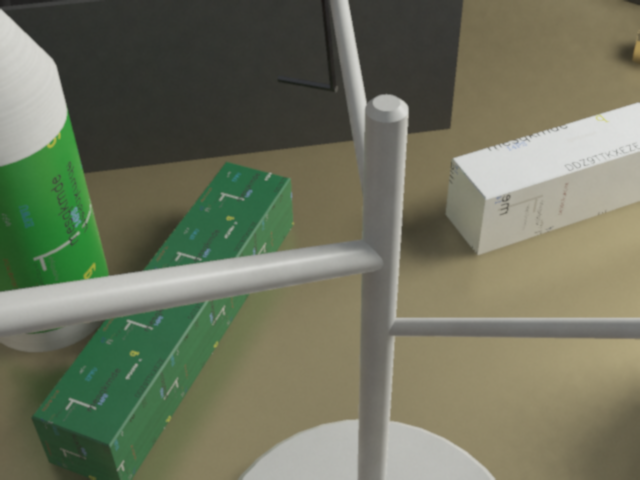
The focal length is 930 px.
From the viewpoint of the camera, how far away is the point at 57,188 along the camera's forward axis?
0.434 meters

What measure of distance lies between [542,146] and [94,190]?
10.81 inches

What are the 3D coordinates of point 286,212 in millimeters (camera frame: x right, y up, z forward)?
(-19, 16, 540)

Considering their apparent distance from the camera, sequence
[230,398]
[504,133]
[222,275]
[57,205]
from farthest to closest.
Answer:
1. [504,133]
2. [230,398]
3. [57,205]
4. [222,275]

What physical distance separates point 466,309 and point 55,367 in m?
0.221

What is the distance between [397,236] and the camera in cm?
26.1

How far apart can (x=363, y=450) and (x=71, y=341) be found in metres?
0.219

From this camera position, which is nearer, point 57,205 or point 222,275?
point 222,275

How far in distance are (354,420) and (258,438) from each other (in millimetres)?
48

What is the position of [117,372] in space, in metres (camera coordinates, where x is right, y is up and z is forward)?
(-0.094, -0.062, 0.434)

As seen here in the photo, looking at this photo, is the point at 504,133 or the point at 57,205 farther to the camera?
the point at 504,133

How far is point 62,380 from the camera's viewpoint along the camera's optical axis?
43.1 cm

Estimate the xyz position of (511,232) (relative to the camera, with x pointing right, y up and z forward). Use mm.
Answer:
(110, 4, 536)

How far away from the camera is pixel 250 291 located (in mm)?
236

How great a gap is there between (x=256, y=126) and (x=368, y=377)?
31.9 centimetres

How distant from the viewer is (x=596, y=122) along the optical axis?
0.554 m

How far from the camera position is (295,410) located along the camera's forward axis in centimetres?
46.4

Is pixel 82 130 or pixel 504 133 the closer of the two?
pixel 82 130

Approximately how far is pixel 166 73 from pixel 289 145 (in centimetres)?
9.7

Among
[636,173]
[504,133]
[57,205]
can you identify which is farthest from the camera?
[504,133]

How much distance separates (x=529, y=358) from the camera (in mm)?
484

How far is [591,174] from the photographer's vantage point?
0.531 m

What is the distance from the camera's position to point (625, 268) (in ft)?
1.736
